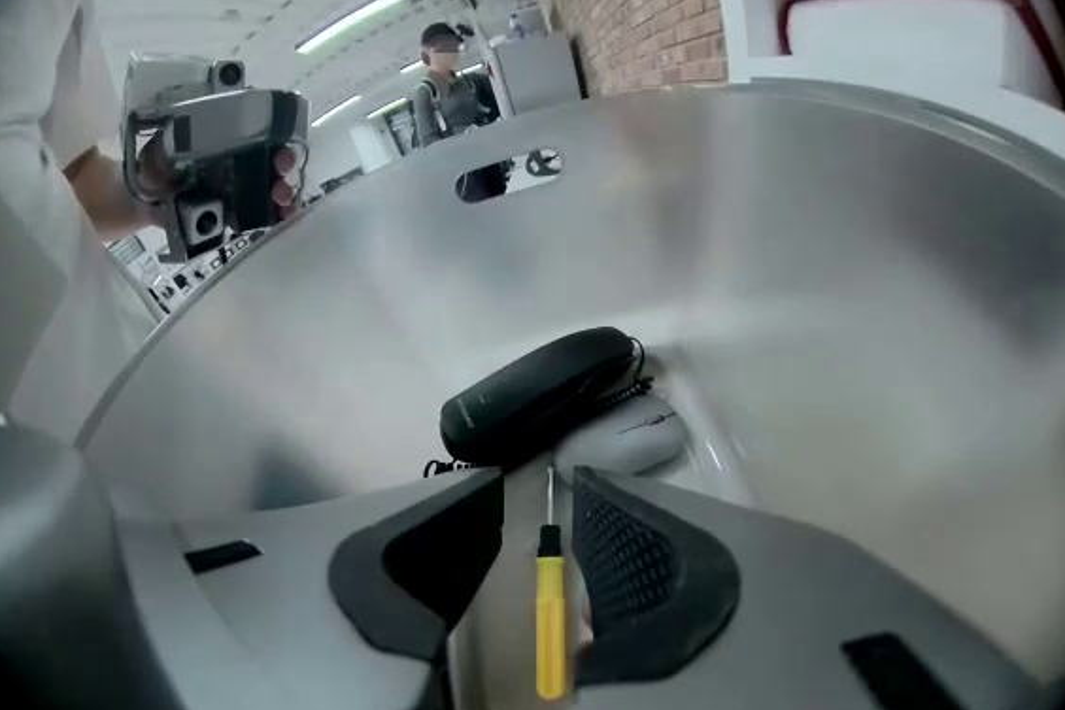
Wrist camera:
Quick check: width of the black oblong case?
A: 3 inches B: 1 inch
A
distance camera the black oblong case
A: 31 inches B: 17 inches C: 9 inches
C
